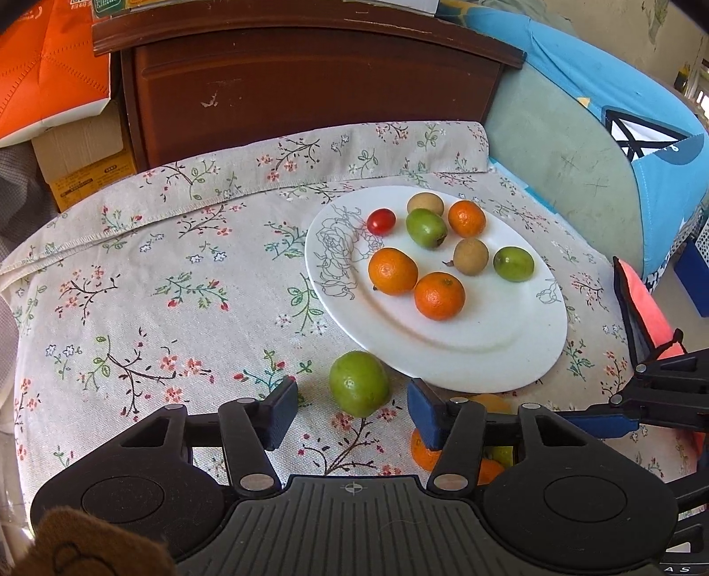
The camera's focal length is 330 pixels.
- more remote of the spot at <605, 414> and the spot at <540, 376>: the spot at <540, 376>
- camera range to the spot at <531, 176>: 39 cm
- the spot at <329, 416> z-depth: 16 cm
- the spot at <361, 448> camera range: 15 cm
- measured distance the spot at <329, 416> to the spot at <540, 376>: 13 cm
- measured distance the spot at <605, 414> to the spot at <531, 176>: 37 cm
- Distance (the spot at <380, 376>, the spot at <357, 458>): 4 cm
- the spot at <357, 458> distance from lens: 15 cm
